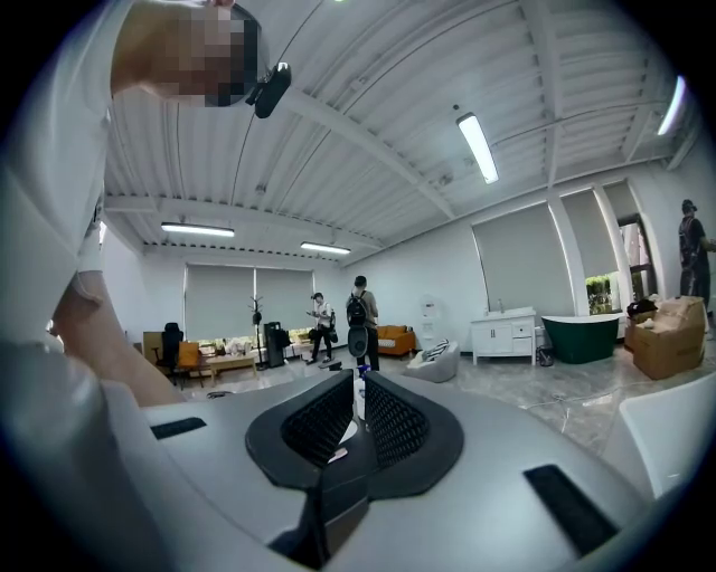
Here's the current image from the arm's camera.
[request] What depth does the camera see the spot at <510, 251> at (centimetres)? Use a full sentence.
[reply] The distance between the lens and the spot at <510, 251> is 237.7 cm.
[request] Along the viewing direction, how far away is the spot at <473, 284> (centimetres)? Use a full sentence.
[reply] The spot at <473, 284> lies at roughly 284.9 cm from the camera.
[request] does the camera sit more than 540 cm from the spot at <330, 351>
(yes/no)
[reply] no
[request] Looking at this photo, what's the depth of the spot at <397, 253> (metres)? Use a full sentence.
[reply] The spot at <397, 253> is at a depth of 4.115 m.
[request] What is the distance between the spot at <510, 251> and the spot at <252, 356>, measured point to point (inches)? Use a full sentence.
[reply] The distance separating the spot at <510, 251> and the spot at <252, 356> is roughly 206.7 in.
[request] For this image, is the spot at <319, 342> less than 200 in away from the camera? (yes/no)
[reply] yes
